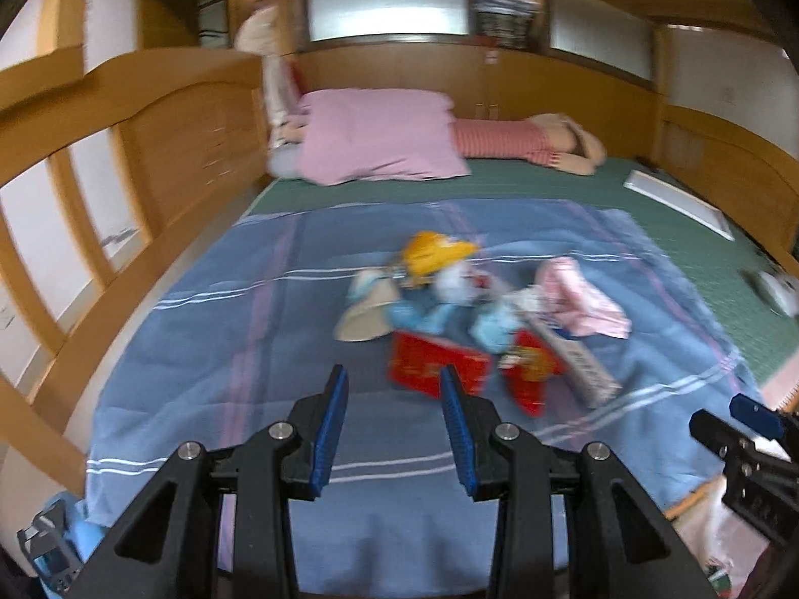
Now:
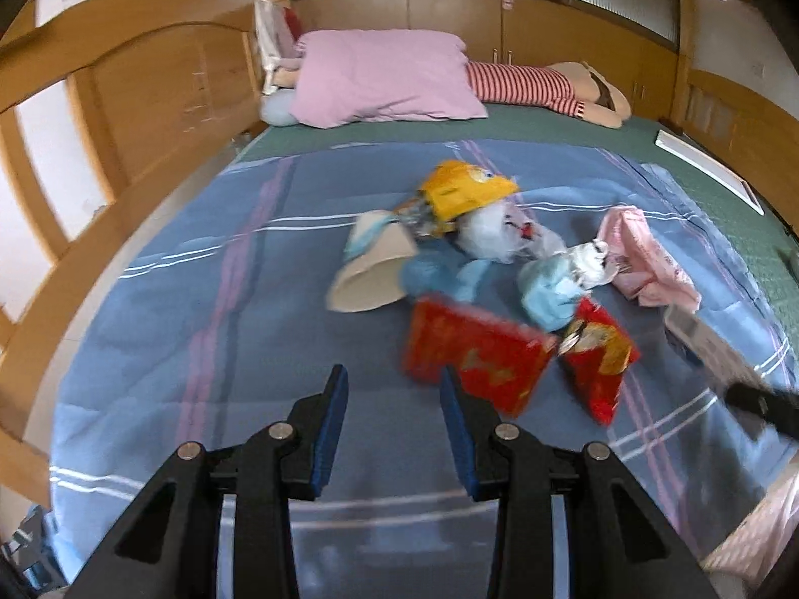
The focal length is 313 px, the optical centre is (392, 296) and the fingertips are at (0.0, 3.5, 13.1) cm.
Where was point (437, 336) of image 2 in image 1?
[414, 358]
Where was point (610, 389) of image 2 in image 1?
[536, 391]
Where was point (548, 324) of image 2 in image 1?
[492, 348]
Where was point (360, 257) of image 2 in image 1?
[360, 302]
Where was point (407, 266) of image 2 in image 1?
[393, 310]
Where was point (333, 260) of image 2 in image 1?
[338, 303]
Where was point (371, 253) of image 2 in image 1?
[368, 300]
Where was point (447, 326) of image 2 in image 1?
[420, 351]
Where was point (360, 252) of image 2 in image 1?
[359, 299]
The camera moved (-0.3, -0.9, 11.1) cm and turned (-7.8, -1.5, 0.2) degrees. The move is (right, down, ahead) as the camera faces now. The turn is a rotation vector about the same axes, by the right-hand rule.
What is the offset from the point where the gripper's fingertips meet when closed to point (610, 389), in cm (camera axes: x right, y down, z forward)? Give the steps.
In image 1: (536, 391)
Lens distortion: too large to triangulate
Depth ≈ 17.1 cm
Right of the camera ≈ 15.3 cm
Down from the camera ≈ 6.5 cm
From the fingertips = (right, down, depth) − fingertips = (15.3, 6.5, 17.1) − (0.0, 3.5, 13.1) = (15.3, 3.0, 4.0) cm
Between the fingers? no
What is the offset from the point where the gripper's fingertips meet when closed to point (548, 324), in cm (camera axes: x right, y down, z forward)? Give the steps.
In image 1: (492, 348)
Lens distortion: too large to triangulate
Depth ≈ 22.4 cm
Right of the camera ≈ 12.4 cm
Down from the camera ≈ 2.2 cm
From the fingertips = (right, down, depth) − fingertips = (12.4, 2.2, 22.4) − (0.0, 3.5, 13.1) = (12.4, -1.3, 9.3) cm
Between the fingers? no
